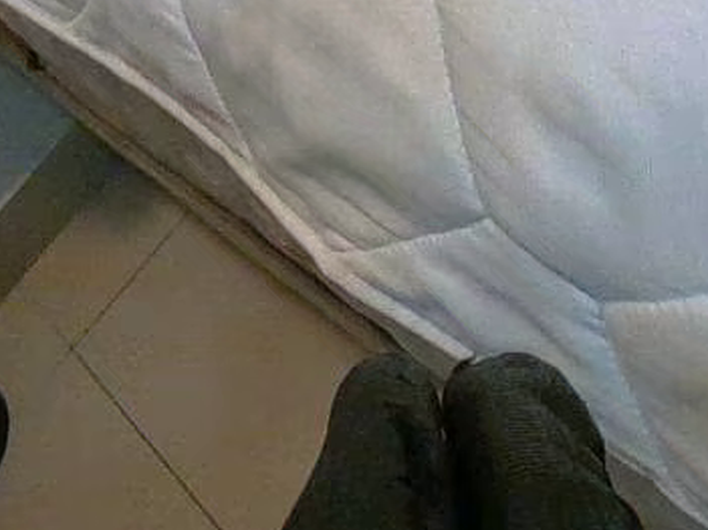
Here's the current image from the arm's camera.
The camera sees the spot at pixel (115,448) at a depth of 0.920 m.
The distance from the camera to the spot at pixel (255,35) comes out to 0.249 m.
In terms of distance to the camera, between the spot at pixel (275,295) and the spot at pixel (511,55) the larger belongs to the spot at pixel (275,295).
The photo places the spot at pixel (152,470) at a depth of 0.884 m.
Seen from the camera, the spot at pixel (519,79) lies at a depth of 0.177 m.
